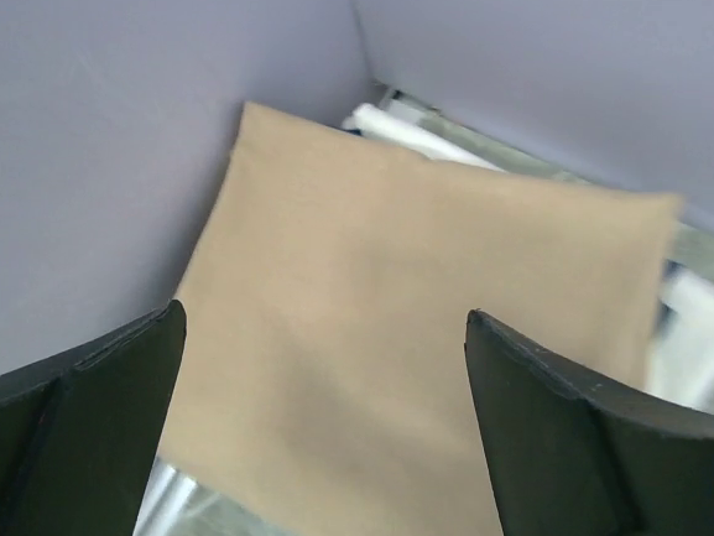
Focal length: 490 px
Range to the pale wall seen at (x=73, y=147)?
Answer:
0.198 meters
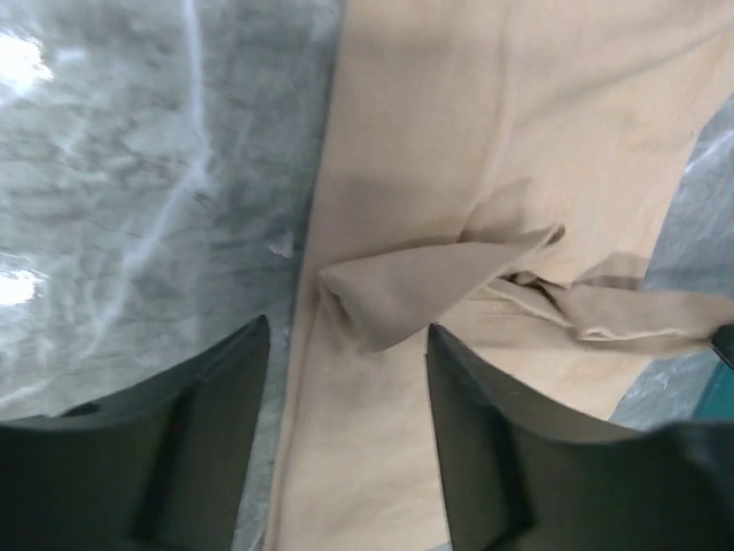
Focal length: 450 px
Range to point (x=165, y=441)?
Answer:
0.076 meters
